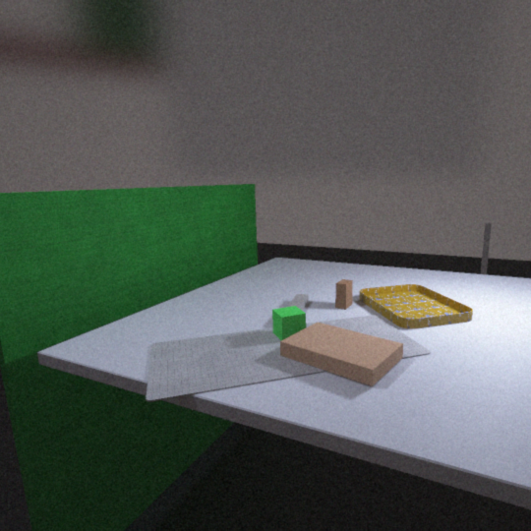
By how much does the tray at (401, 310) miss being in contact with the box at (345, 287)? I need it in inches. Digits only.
1.3

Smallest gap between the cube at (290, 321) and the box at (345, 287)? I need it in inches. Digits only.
6.8

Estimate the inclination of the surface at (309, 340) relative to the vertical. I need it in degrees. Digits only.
90

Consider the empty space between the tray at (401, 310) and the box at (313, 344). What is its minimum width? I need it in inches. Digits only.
5.6

